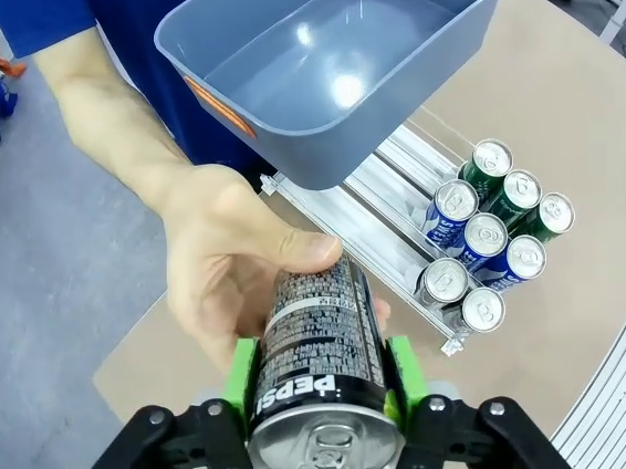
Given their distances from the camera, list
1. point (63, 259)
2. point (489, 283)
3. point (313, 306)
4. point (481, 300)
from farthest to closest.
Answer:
1. point (63, 259)
2. point (489, 283)
3. point (481, 300)
4. point (313, 306)

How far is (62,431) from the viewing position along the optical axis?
1.389 metres

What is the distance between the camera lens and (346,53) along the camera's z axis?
1.196ft

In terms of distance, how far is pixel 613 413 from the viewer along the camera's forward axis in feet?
1.875

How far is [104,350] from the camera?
1480 millimetres

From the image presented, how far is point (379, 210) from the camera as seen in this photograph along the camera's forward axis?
587 millimetres

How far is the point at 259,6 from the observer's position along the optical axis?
0.343 meters

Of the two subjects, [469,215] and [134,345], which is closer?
[469,215]

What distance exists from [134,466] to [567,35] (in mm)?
949

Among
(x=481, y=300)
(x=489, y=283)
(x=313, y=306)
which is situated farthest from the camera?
(x=489, y=283)

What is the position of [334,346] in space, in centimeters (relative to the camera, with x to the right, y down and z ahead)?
(0.7, 3.5, 12.1)

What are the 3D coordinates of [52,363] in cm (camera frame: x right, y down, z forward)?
(-119.1, 58.4, 147.9)

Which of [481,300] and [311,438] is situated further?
[481,300]

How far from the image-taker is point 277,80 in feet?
1.183

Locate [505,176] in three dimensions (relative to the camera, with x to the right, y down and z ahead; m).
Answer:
(0.231, -0.070, 0.437)

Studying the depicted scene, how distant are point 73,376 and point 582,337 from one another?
71.36 inches

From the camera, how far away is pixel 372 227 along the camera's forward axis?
0.581 meters

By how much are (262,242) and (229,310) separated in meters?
0.050

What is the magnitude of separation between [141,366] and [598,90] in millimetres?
977

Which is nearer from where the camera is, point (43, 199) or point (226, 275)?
point (226, 275)

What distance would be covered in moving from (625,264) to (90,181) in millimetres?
2021

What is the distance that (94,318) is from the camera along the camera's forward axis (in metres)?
1.522

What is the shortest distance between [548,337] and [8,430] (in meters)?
2.253
